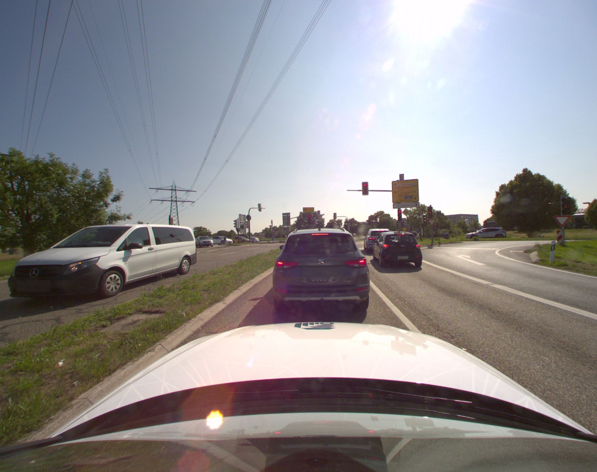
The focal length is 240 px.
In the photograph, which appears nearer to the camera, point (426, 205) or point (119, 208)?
point (119, 208)

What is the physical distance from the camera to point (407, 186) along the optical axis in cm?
2345

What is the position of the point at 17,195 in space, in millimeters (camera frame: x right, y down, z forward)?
(-13500, -1961, 12373)

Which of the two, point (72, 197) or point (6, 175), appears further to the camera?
point (72, 197)

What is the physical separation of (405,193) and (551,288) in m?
18.9

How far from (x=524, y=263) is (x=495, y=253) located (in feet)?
13.2

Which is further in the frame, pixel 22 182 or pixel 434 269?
pixel 22 182

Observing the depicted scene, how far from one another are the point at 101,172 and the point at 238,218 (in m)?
20.4

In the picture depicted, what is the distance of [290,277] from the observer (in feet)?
13.5

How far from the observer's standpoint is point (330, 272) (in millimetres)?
4041

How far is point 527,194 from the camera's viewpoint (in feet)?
110

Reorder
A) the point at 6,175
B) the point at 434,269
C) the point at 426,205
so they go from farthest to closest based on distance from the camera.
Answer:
1. the point at 426,205
2. the point at 6,175
3. the point at 434,269

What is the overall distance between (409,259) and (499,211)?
4023 centimetres

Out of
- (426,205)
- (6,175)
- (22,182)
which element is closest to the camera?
(6,175)

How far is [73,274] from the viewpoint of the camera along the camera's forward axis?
598 centimetres

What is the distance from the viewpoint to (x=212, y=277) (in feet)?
24.5

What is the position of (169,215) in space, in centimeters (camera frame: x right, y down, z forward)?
(-1227, -197, 2384)

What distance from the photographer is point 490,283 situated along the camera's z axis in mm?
6458

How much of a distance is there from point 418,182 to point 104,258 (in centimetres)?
2421

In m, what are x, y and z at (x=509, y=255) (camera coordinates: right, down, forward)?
(11.28, 1.04, 12.41)

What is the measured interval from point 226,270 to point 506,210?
145 feet

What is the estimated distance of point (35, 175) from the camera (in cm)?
1128

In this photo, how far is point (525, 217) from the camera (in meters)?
34.1
